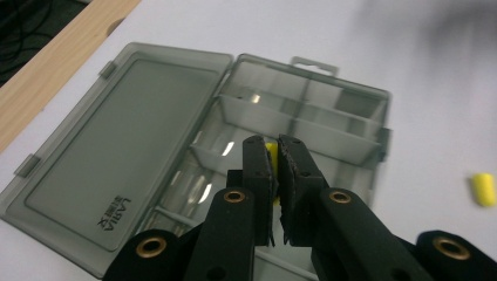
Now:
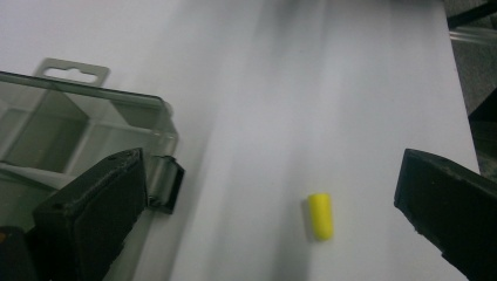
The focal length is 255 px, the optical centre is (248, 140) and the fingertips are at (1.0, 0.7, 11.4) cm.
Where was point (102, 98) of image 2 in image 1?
[339, 87]
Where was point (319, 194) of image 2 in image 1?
[486, 174]
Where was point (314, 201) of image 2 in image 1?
[479, 179]
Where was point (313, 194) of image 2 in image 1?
[478, 175]
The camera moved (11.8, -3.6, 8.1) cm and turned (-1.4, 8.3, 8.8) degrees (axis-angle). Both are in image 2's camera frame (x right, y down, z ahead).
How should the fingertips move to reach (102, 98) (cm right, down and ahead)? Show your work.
Same point in image 1: (339, 87)
Lens distortion: small
With the camera's turn undone = (339, 87) rotated by (1.4, -8.3, -8.8) degrees = (290, 72)
Parallax in x = 290 - 102 = 188 px
Pixels from centre = 290 - 248 = 42 px
Depth = (focal length * move right - pixels from centre * move ahead) / parallax = (255 * 11.8 - 42 * 8.1) / 188 = (3009 - 340.2) / 188 = 2668.8 / 188 = 14.2 cm
Right of the camera = (x - centre x) * depth / focal length = (102 - 248) * 14.2 / 255 = -8.1 cm
Down from the camera = (y - centre y) * depth / focal length = (98 - 140) * 14.2 / 255 = -2.3 cm
From the fingertips = (right, down, depth) - fingertips = (-8.1, -2.3, 14.2) - (1.0, 0.7, 11.4) = (-9.1, -3.0, 2.8) cm
Between the fingers? no
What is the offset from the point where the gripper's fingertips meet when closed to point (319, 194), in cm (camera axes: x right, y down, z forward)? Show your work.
Same point in image 1: (486, 174)
Lens distortion: small
With the camera's turn undone = (486, 174) rotated by (1.4, -8.3, -8.8) degrees = (426, 134)
Parallax in x = 426 - 319 = 107 px
Pixels from centre = 426 - 248 = 178 px
Depth = (focal length * move right - pixels from centre * move ahead) / parallax = (255 * 11.8 - 178 * 8.1) / 107 = (3009 - 1441.8) / 107 = 1567.2 / 107 = 14.6 cm
Right of the camera = (x - centre x) * depth / focal length = (319 - 248) * 14.6 / 255 = 4.1 cm
Down from the camera = (y - centre y) * depth / focal length = (194 - 140) * 14.6 / 255 = 3.1 cm
From the fingertips = (right, down, depth) - fingertips = (4.1, 3.1, 14.6) - (1.0, 0.7, 11.4) = (3.1, 2.4, 3.2) cm
Between the fingers? no
